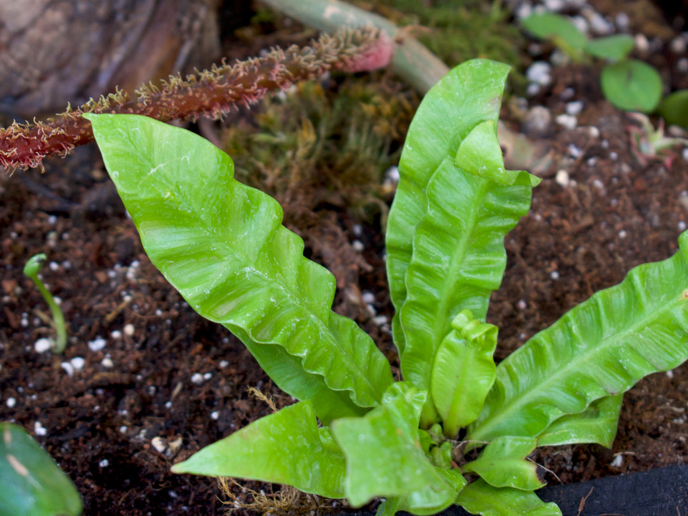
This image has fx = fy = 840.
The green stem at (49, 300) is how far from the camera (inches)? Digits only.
8.5
